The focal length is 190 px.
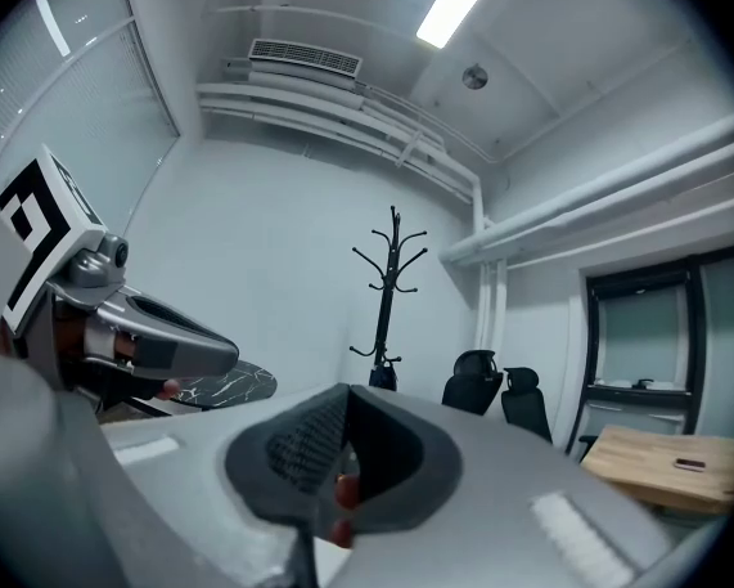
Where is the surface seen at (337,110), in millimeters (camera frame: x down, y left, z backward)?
(-1521, 217, -1216)

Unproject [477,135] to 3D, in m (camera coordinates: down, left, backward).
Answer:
(-1.833, -1.335, -1.731)

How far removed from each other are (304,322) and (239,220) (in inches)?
39.86

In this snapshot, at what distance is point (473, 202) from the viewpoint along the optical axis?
1725 millimetres

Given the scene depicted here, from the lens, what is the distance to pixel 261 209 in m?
1.431

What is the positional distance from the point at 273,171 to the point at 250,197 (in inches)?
13.76

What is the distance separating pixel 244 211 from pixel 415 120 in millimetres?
1877

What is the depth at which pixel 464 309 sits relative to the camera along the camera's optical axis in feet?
7.049

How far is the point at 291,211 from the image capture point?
1.525m

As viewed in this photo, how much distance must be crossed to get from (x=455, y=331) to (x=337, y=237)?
159.8 cm

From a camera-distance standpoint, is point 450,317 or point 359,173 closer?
point 359,173

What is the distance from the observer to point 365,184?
1840mm

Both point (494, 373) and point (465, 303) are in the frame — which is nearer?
point (494, 373)

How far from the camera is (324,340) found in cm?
153.0

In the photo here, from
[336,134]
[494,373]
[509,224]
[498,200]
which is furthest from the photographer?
[498,200]

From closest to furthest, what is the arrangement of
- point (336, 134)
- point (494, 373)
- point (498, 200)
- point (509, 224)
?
point (494, 373), point (509, 224), point (336, 134), point (498, 200)

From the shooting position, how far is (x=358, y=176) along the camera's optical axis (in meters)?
1.819

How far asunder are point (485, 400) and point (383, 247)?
1490mm

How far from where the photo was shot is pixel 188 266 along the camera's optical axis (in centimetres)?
117.0

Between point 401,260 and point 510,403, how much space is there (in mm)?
1456

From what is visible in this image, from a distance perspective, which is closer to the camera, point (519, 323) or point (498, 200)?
point (519, 323)

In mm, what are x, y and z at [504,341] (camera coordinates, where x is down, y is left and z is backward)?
(471, -1355, -1688)

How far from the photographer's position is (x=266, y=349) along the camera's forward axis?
1354 mm
